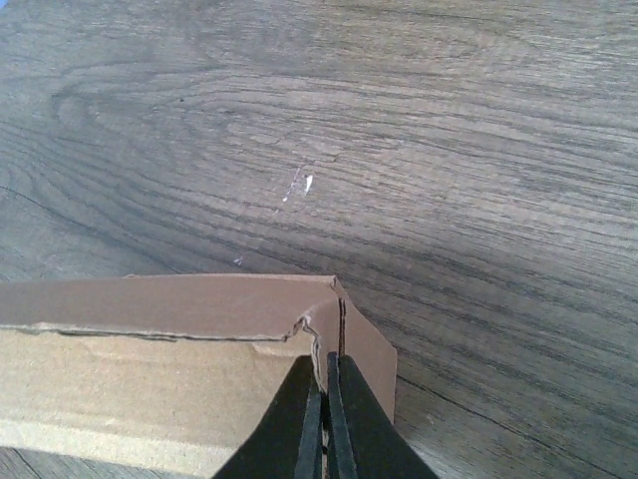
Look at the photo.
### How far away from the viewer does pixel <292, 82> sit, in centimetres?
27.6 centimeters.

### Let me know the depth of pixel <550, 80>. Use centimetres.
21.4 centimeters.

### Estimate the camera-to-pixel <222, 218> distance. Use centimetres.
25.0 centimeters.

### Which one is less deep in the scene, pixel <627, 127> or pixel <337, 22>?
Pixel <627, 127>.

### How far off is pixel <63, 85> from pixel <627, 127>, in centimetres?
44.6 centimeters.

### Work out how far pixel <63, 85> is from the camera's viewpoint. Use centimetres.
36.9 centimeters.

